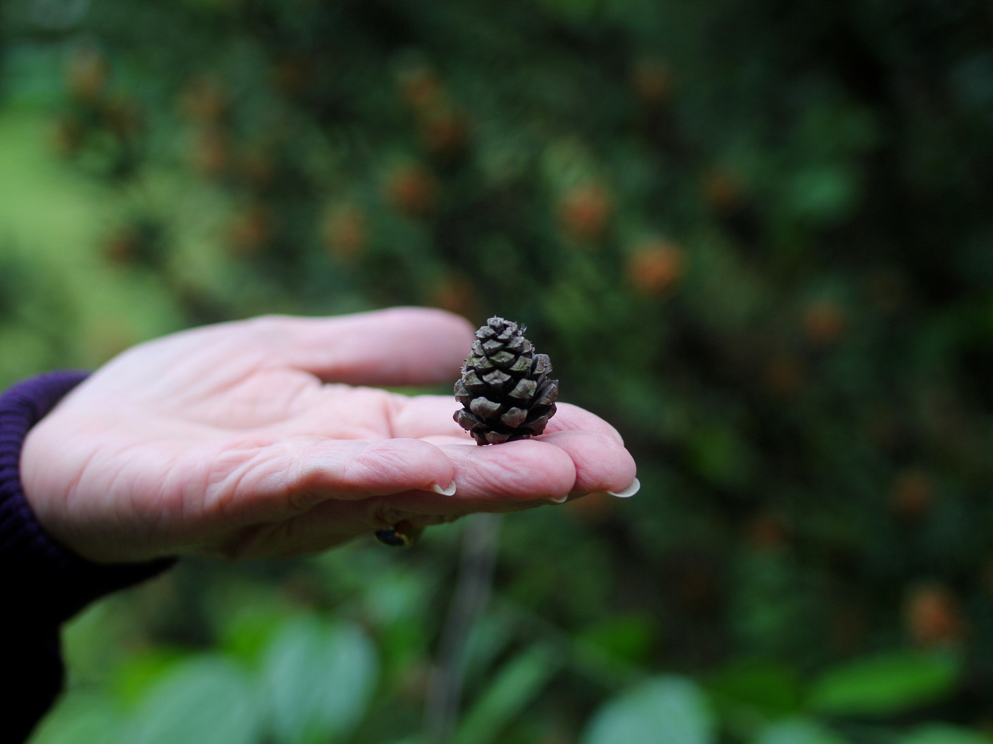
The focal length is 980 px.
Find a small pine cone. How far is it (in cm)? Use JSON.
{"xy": [504, 385], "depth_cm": 30.3}
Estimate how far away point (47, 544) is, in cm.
33.2
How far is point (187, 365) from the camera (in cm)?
38.7
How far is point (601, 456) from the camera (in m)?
0.276
